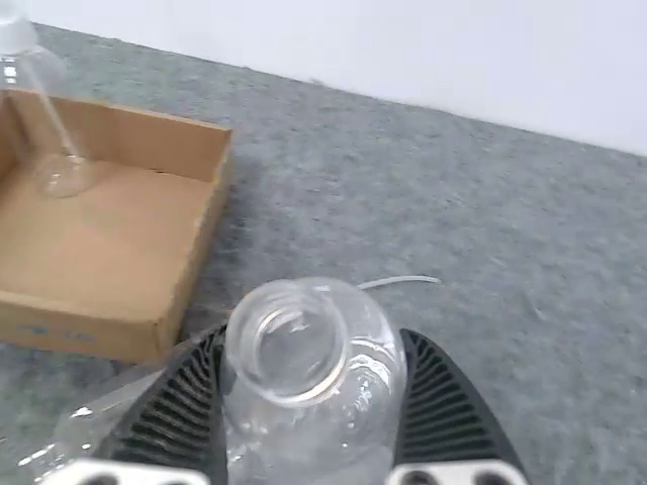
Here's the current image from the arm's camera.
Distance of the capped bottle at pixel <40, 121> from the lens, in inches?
11.1 in
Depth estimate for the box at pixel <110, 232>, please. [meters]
0.297 m
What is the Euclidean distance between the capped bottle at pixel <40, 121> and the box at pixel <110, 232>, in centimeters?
7.8 cm
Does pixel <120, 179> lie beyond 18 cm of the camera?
Yes
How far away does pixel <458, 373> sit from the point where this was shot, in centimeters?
10.1 cm
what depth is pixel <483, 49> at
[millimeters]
374 mm
